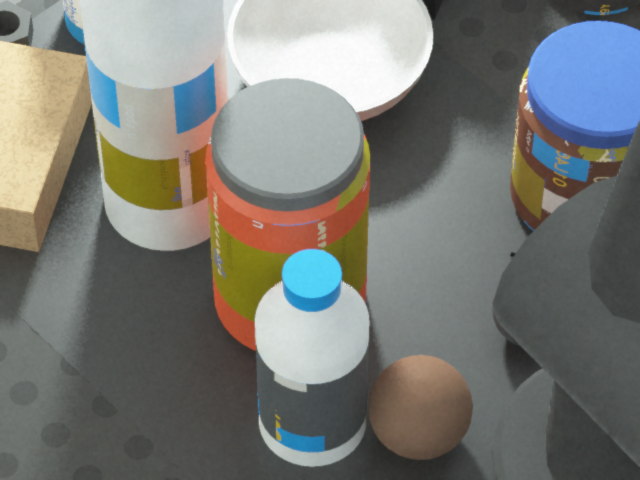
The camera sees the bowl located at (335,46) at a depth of 5.0 feet.
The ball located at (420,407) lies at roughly 4.3 feet from the camera.
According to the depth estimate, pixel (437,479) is 4.4 feet from the camera.
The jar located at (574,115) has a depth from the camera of 4.4 feet.
